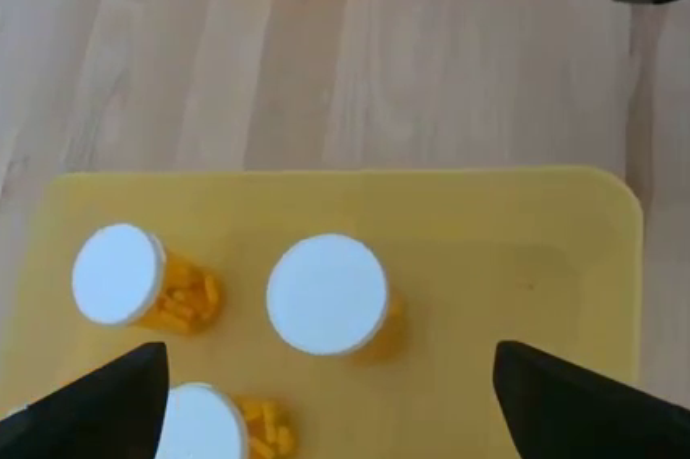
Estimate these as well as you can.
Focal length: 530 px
Query: What is the current distance between the fingertips and the white cap @ [327, 280]?
Result: ~8.1 cm
Query: Is the arm lined up on the yellow tray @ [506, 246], give or take 5 cm? Return a boolean.
Result: false
Query: What distance along the pointing axis separates the jaws from the yellow tray?
Result: ~12.8 cm
